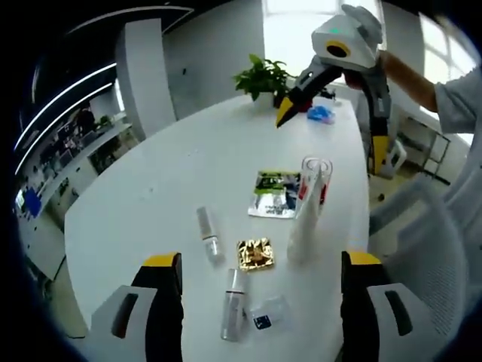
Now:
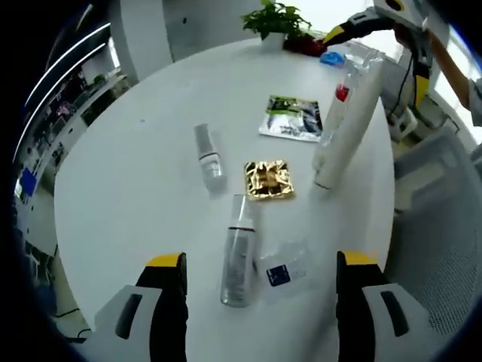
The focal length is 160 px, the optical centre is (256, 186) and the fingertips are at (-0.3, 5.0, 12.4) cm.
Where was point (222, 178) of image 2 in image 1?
[220, 255]
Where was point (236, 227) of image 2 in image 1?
[230, 291]
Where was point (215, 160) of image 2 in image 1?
[214, 241]
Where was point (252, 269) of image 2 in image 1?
[242, 318]
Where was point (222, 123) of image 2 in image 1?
[219, 202]
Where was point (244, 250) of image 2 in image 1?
[236, 306]
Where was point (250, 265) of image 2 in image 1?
[240, 315]
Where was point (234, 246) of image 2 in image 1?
[229, 304]
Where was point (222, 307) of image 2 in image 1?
[222, 342]
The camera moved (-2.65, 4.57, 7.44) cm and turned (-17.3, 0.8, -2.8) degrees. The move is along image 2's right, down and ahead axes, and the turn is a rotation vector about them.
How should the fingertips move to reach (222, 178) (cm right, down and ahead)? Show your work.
In image 1: (220, 255)
Lens distortion: too large to triangulate
Estimated depth ≈ 20.2 cm
Right of the camera = (x - centre x) · depth / focal length = (222 - 256) · 20.2 / 160 = -4.3 cm
Down from the camera = (y - centre y) · depth / focal length = (178 - 186) · 20.2 / 160 = -1.0 cm
Offset = (right, down, depth) - fingertips = (-4.3, -1.0, 20.2) - (-0.3, 5.0, 12.4) = (-4.0, -6.0, 7.8) cm
Between the fingers? no
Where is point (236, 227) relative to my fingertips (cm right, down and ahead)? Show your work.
In image 1: (230, 291)
Lens distortion: too large to triangulate
Estimated depth ≈ 15.9 cm
Right of the camera ≈ -2.1 cm
Down from the camera ≈ 4.2 cm
Offset = (right, down, depth) - fingertips = (-2.1, 4.2, 15.9) - (-0.3, 5.0, 12.4) = (-1.8, -0.8, 3.5) cm
Between the fingers? no
